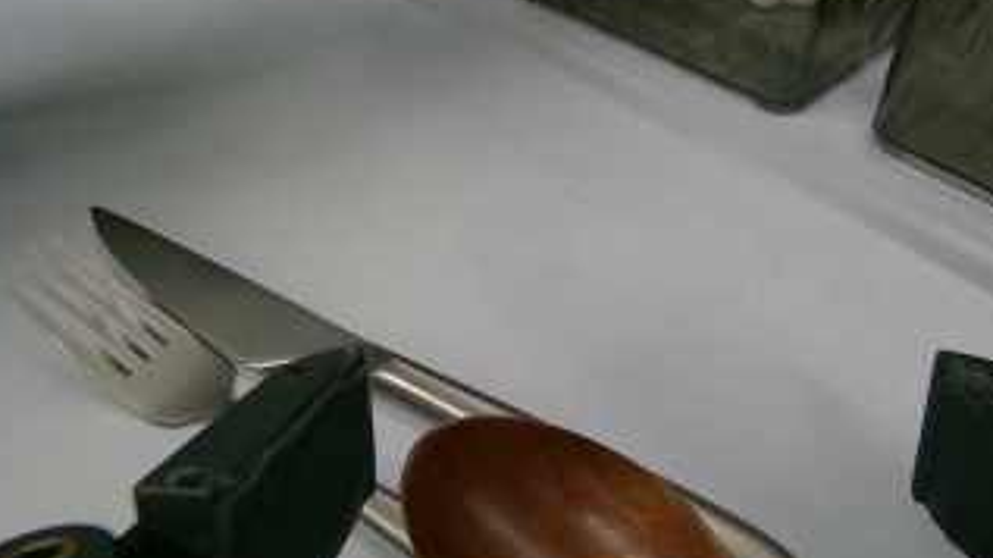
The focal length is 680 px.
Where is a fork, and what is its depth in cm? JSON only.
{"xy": [148, 362], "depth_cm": 17.6}
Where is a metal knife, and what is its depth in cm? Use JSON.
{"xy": [255, 324], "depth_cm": 17.8}
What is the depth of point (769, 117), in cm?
22.5
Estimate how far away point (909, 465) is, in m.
0.143
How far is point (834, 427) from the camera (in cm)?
15.0
